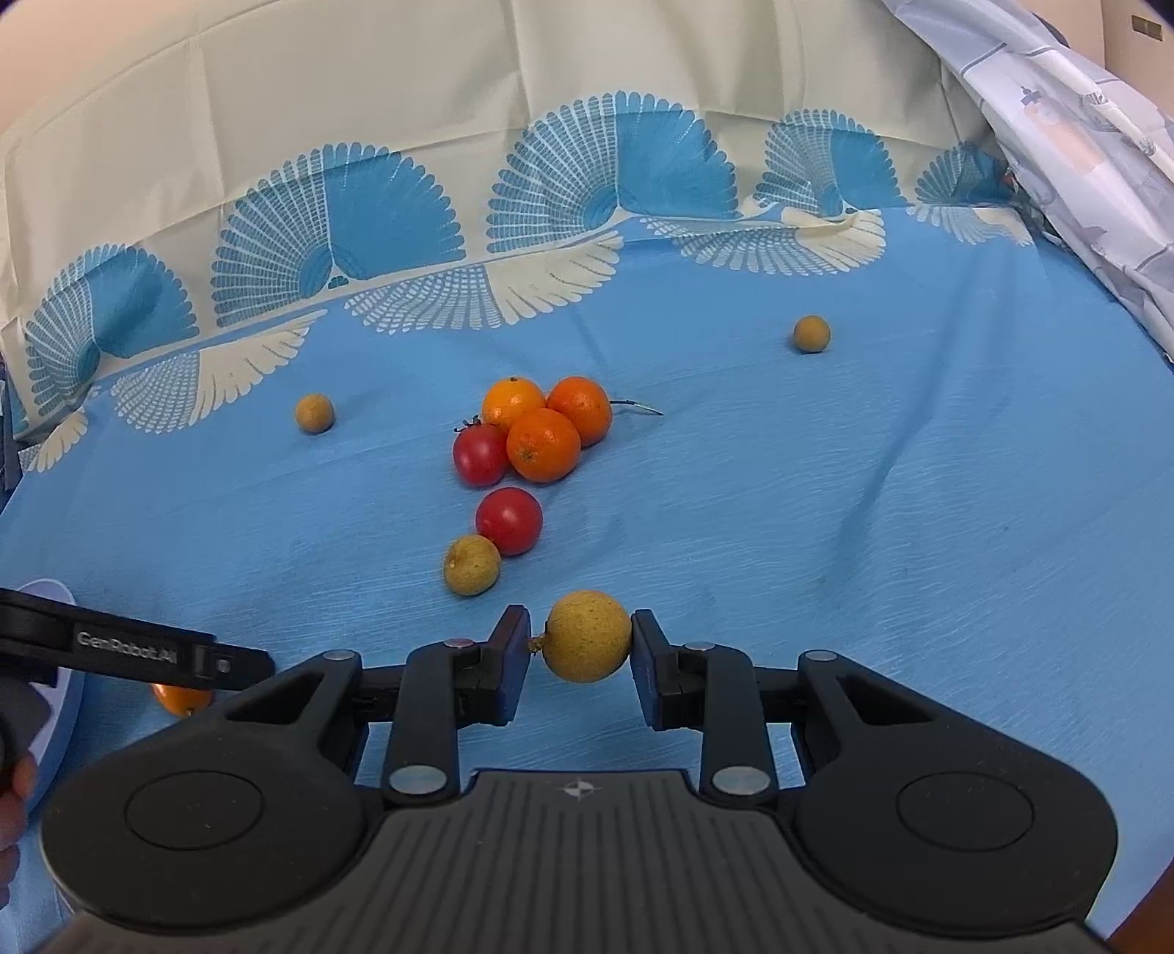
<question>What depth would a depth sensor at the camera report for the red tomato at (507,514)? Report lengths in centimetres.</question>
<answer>24.1</answer>
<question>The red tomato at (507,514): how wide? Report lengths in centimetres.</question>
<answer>3.1</answer>
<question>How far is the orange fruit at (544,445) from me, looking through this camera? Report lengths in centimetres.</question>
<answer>26.9</answer>
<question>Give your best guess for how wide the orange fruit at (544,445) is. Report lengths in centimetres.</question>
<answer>3.6</answer>
